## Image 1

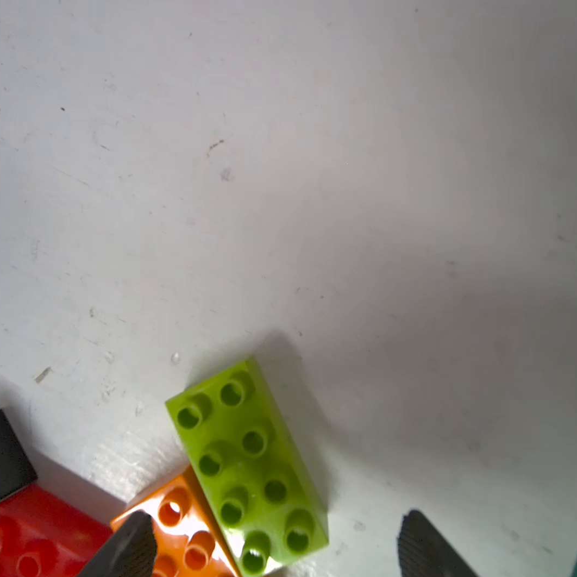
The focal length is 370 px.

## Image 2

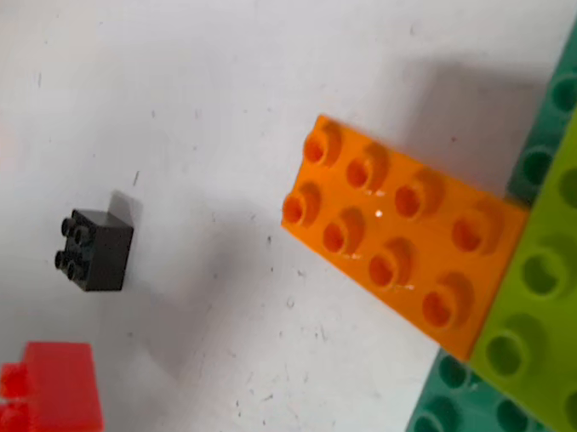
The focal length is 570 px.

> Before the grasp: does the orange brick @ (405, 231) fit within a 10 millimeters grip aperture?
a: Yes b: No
b: No
